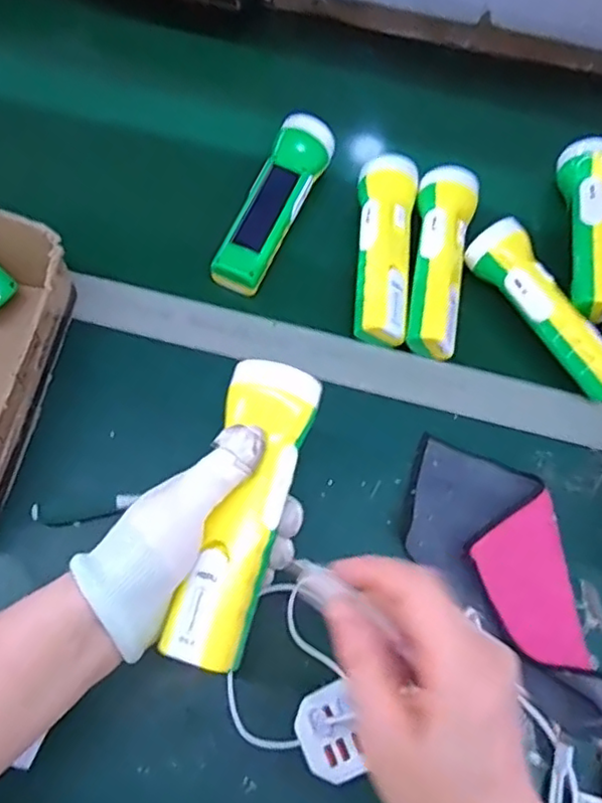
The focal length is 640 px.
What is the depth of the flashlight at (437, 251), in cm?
54.4
